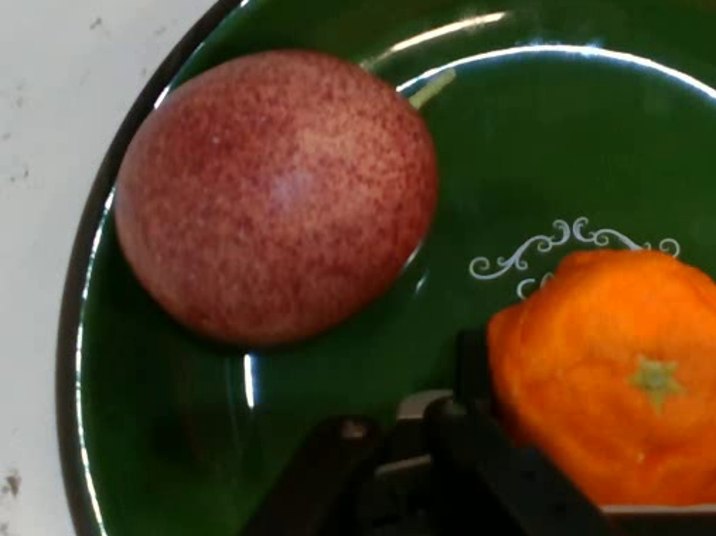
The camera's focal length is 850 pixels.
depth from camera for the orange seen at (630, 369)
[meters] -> 0.149 meters
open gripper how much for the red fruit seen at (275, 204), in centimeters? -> 6.4 centimeters
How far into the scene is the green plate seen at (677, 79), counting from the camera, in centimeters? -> 23.0 centimeters
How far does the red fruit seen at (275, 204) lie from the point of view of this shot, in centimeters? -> 15.9 centimeters
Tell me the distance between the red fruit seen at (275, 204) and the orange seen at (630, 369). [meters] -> 0.071 meters
